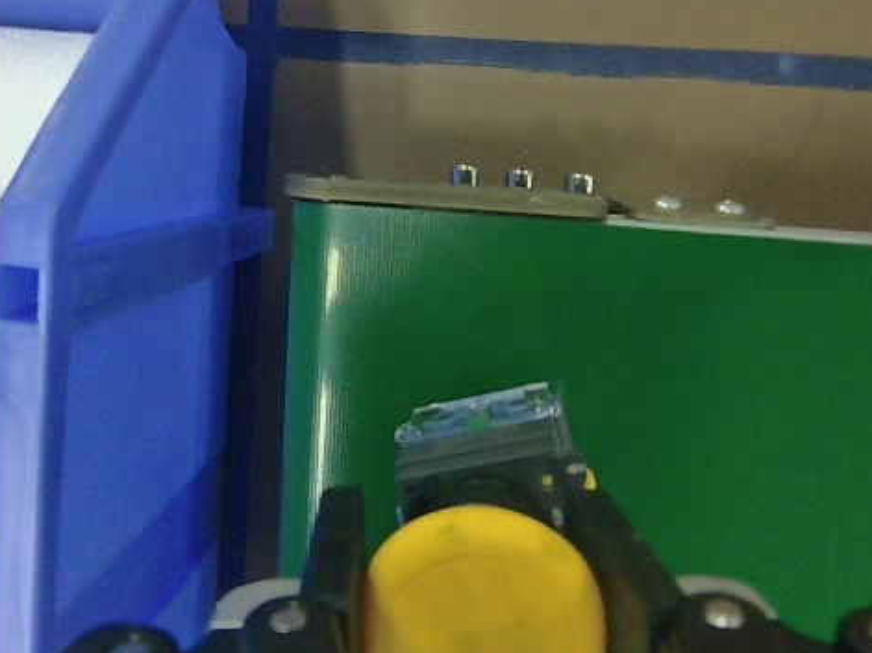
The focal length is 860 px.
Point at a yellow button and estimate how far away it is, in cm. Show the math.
Location: (478, 591)
Endpoints: (367, 590), (598, 590)
Size in pixels = 598 - 367 = 231 px
Actual size: about 3.6 cm
Distance from the camera = focal length * actual size / size in pixels = 860 * 3.6 / 231 = 13.4 cm
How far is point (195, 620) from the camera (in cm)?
27.5
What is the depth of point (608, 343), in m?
0.207
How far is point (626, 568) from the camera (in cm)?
12.8
